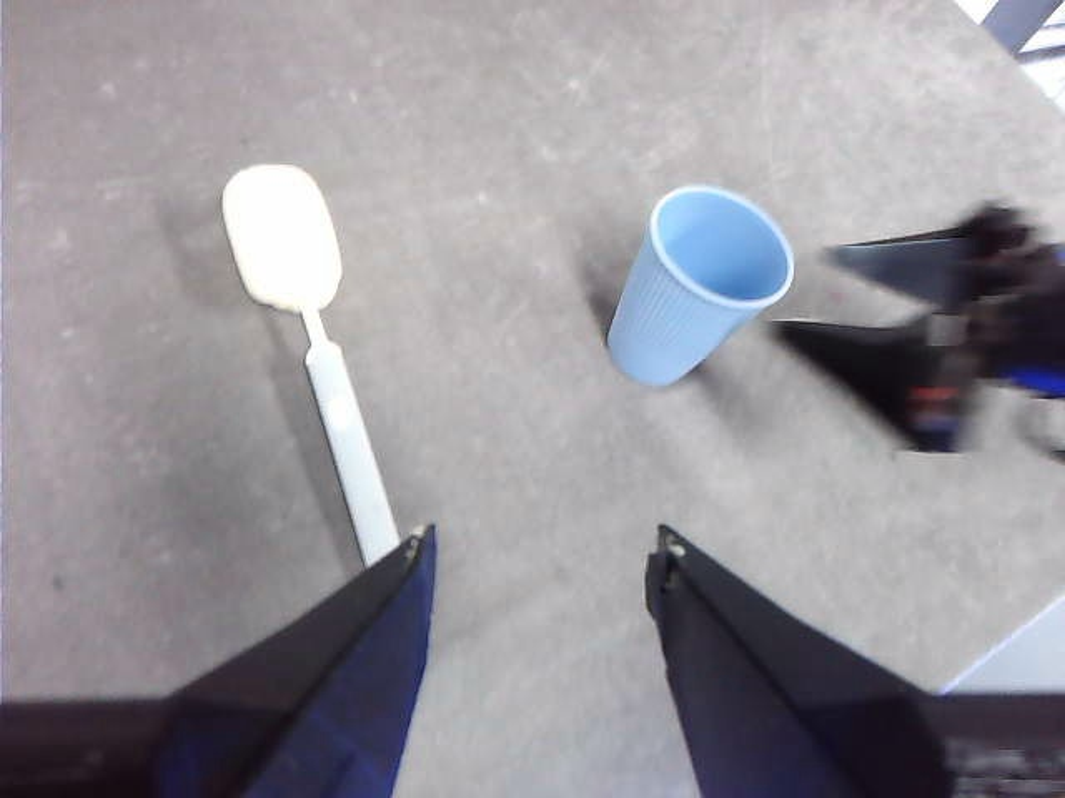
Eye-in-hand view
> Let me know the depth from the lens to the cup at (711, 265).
approx. 455 millimetres
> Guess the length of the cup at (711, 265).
approx. 115 millimetres
